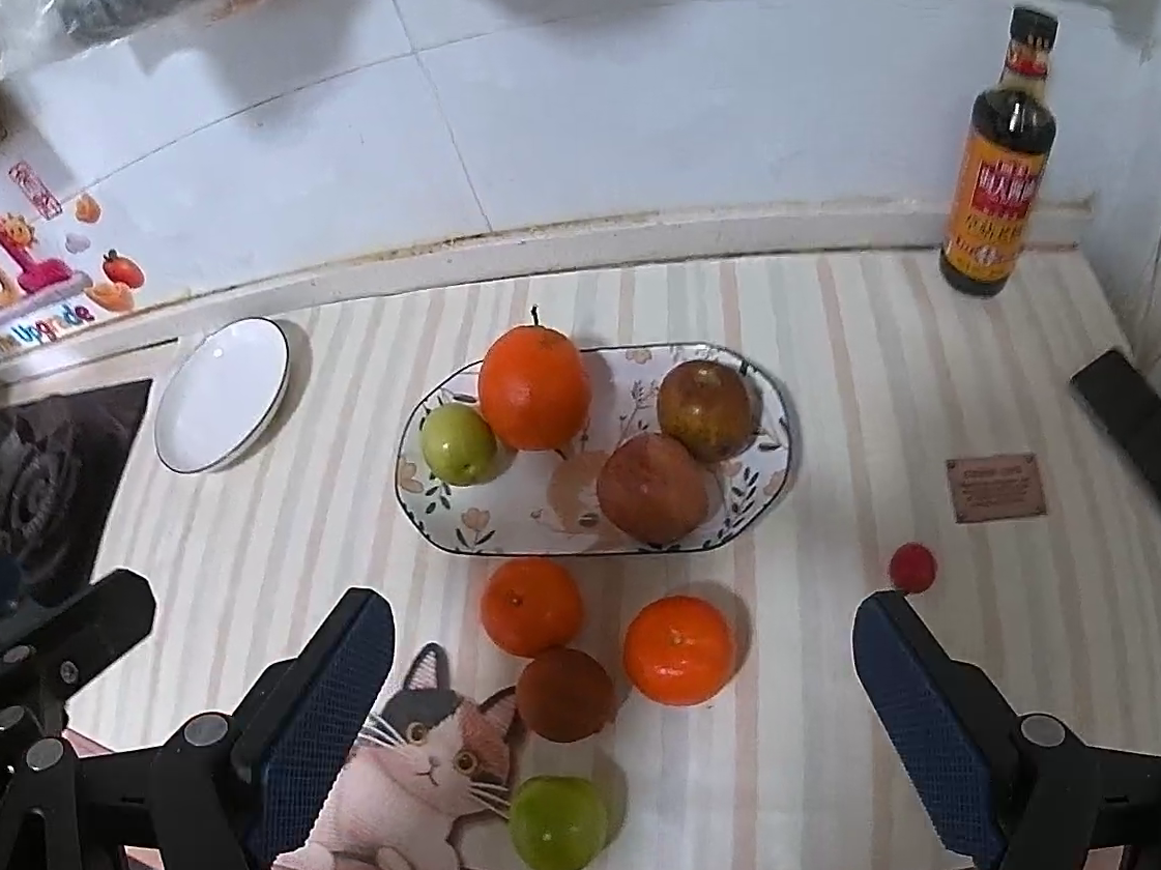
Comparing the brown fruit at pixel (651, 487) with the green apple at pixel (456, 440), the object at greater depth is the green apple.
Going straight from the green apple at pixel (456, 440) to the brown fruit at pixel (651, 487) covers 14.1 centimetres.
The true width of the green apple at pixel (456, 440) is 5.0 centimetres.
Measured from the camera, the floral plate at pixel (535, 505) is 43.7 centimetres away.
